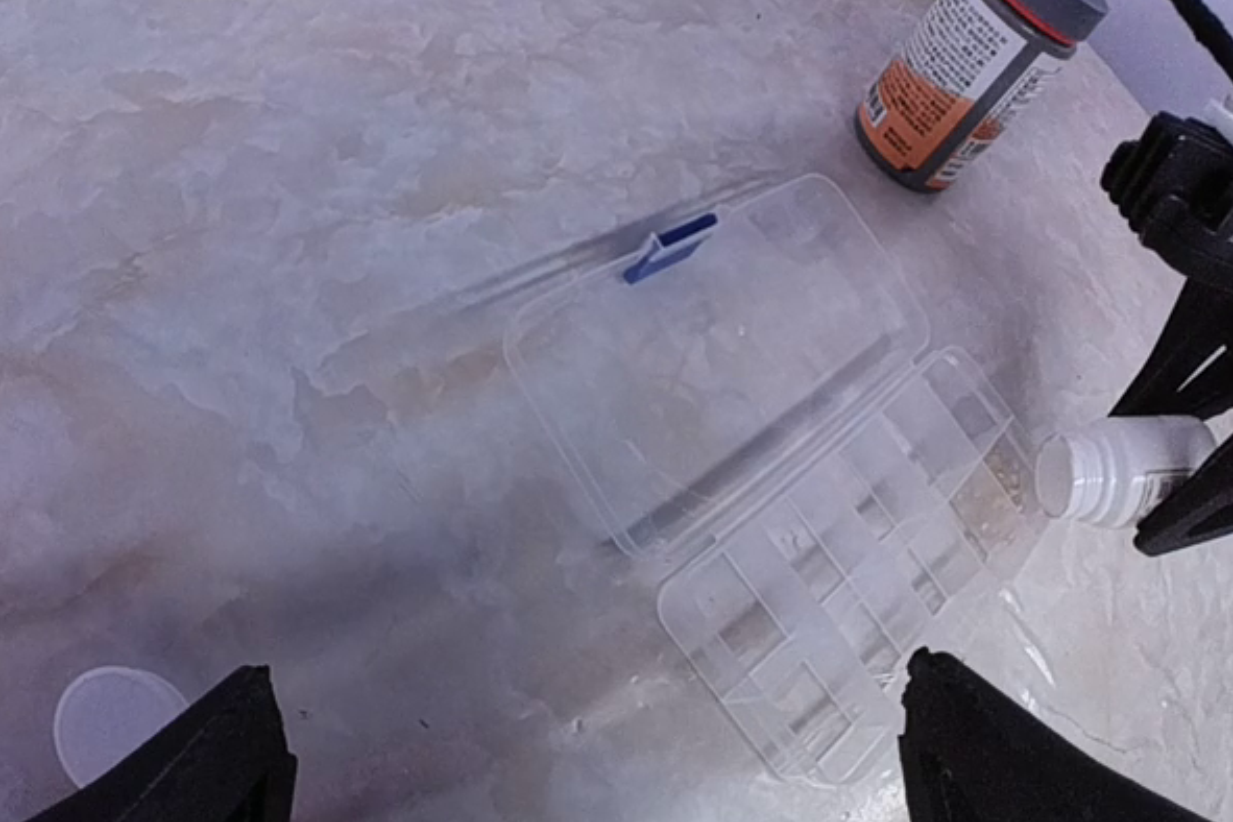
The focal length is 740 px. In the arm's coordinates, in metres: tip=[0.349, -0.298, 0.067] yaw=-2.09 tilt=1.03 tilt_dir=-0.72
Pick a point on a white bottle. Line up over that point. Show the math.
White bottle: at (1104, 474)
Where the gripper would land: (510, 721)
Error right in the image ≈ 0.158 m
Error up in the image ≈ 0.049 m
Image right, in the arm's axes = (cos(yaw), sin(yaw)) = (cos(-2.09), sin(-2.09)) = (-0.496, -0.868)
Image up, in the arm's axes = (-sin(yaw), cos(yaw)) = (0.868, -0.496)
Move = error right × image right + error up × image up = 0.158 × (-0.496, -0.868) + 0.049 × (0.868, -0.496) = (-0.036, -0.161) m
Target = tip + move = (0.349, -0.298) + (-0.036, -0.161) = (0.313, -0.459) m
Length of the move = √((-0.036)² + (-0.161)²) = 0.165 m
Already lined up (within 0.02 m)? 0.165 ≥ 0.02, so no
